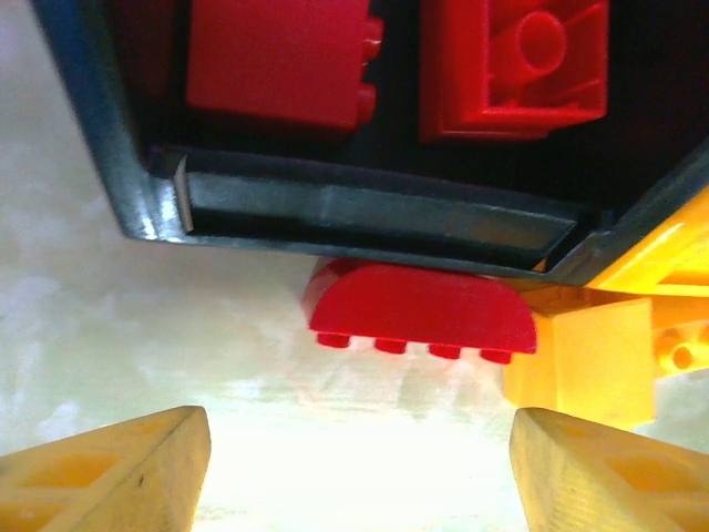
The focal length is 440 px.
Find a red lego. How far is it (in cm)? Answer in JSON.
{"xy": [515, 69], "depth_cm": 9.6}
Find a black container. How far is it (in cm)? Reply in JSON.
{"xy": [547, 210], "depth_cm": 10.1}
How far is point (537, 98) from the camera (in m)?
0.100
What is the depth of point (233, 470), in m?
0.140
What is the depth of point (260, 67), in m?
0.097
